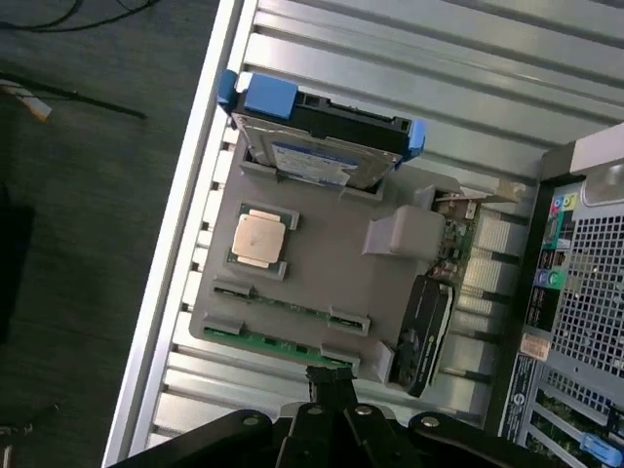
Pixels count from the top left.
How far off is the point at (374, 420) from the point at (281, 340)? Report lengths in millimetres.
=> They're about 262 millimetres apart.
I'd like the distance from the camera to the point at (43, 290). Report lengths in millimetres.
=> It's roughly 1177 millimetres from the lens.
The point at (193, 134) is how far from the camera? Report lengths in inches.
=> About 14.6 inches.
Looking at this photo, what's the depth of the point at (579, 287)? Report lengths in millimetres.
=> Its depth is about 299 millimetres.
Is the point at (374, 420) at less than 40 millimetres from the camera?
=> nope
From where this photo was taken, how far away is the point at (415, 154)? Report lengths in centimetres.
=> I'd estimate 22.1 centimetres.
